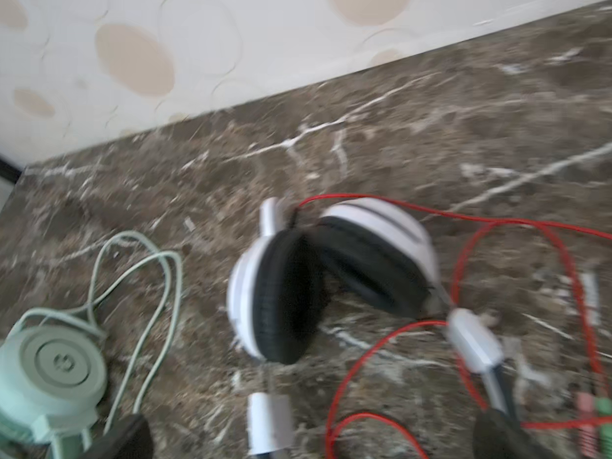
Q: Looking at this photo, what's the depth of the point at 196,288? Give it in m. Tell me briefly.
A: 0.38 m from the camera.
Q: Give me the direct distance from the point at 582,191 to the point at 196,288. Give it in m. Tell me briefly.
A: Just about 0.38 m.
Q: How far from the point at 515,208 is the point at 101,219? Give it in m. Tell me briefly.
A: It's about 0.54 m.
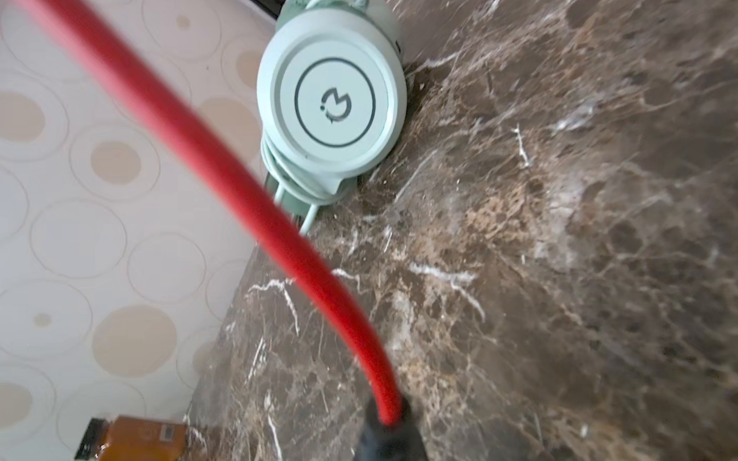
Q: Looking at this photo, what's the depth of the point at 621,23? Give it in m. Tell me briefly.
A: 0.13 m from the camera.
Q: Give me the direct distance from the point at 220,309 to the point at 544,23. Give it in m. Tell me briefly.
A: Just about 0.59 m.
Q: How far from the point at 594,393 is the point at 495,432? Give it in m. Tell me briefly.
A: It's about 0.03 m.
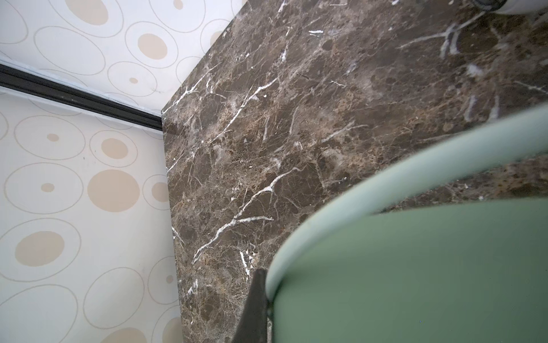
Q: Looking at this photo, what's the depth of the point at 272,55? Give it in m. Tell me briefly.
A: 0.34 m from the camera.
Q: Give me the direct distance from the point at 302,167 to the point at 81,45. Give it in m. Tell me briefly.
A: Just about 0.52 m.
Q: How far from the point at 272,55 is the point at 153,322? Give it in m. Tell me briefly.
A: It's about 0.59 m.
